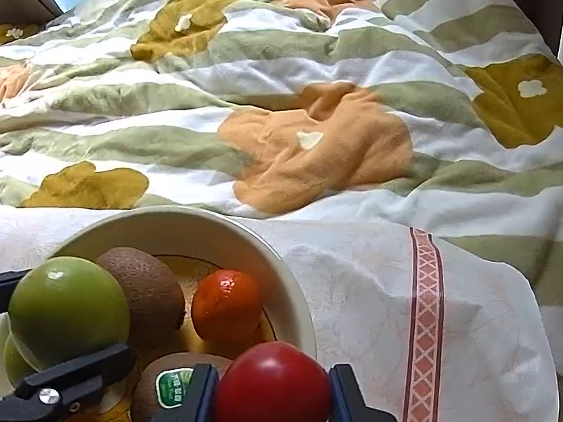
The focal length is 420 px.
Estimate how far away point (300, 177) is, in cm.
51.6
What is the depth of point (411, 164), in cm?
49.4
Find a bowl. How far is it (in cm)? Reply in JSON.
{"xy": [188, 232], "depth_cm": 24.2}
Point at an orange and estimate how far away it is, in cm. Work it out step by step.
Position in the image: (226, 306)
Edge pixels: (191, 306), (262, 306)
Apparent size = 262 - 191 = 71 px
Real size ≈ 3.5 cm
Depth = focal length × real size / apparent size = 420 × 3.5 / 71 = 20.7 cm
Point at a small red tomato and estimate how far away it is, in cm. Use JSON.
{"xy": [275, 400], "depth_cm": 10.1}
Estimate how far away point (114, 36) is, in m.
0.843
